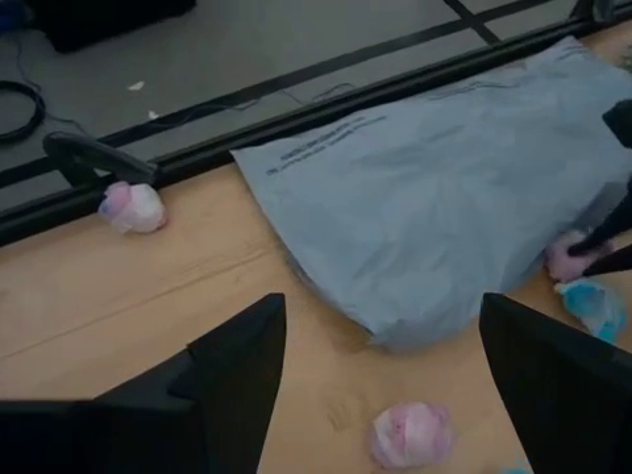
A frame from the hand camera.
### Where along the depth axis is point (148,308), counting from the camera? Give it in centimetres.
about 35.3 centimetres

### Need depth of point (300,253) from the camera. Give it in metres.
about 0.357 metres

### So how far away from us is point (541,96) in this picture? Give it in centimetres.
about 43.8 centimetres

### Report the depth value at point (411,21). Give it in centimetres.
about 202.5 centimetres

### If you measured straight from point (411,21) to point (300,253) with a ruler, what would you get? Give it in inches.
about 79.8 inches

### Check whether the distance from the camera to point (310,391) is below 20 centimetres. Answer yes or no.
no

